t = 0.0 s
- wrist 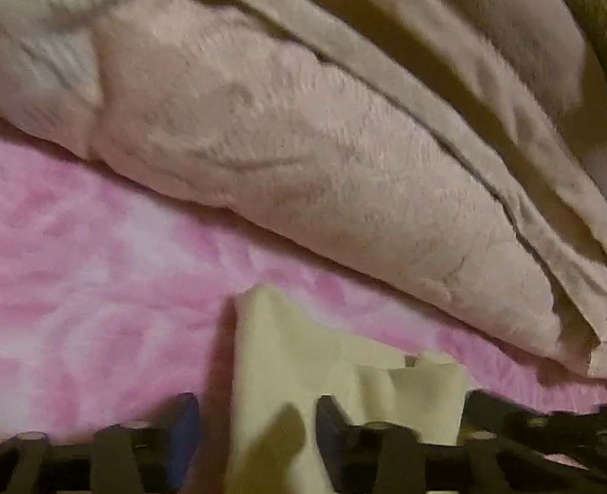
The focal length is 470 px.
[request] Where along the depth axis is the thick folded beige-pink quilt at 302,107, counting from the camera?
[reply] 6.5 in
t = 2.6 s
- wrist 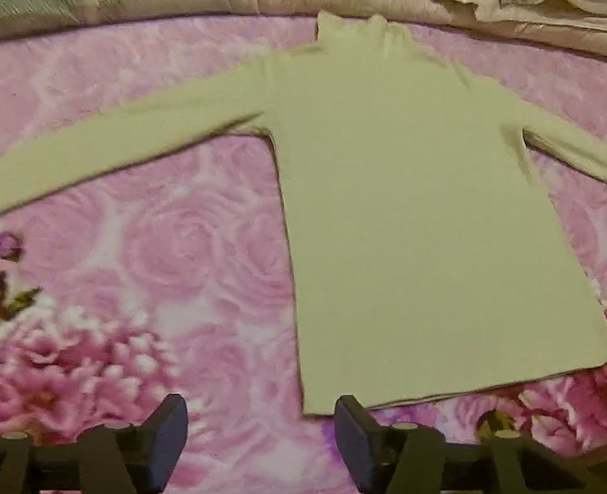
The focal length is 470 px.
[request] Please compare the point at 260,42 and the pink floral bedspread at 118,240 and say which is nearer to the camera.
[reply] the pink floral bedspread at 118,240
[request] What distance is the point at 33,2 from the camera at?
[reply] 24.1 in
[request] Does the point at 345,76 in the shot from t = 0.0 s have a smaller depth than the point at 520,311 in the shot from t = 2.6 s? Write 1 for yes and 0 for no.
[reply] 1
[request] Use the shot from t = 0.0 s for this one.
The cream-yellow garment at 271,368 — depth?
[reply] 6.5 in
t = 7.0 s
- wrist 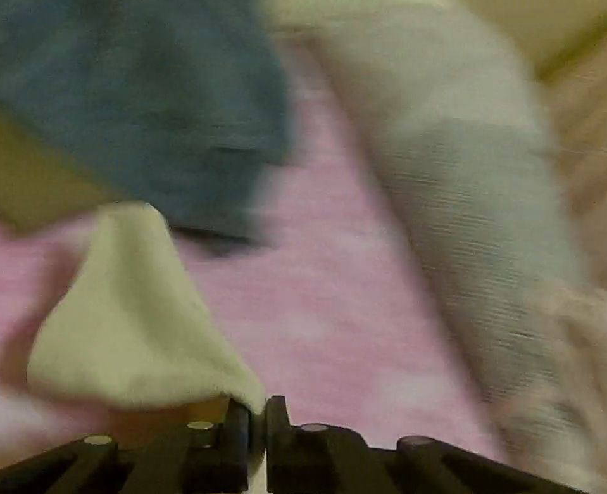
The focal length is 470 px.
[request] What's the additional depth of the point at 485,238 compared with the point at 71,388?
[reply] 11.3 in
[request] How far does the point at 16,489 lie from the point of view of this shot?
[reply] 2.6 in
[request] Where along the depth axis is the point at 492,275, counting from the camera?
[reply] 16.9 in
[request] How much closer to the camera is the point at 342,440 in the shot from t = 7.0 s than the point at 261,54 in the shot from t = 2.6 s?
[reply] 23.4 in
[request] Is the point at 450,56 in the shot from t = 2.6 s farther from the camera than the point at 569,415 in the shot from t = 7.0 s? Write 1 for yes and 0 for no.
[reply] 1
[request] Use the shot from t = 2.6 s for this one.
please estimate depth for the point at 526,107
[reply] 27.7 in
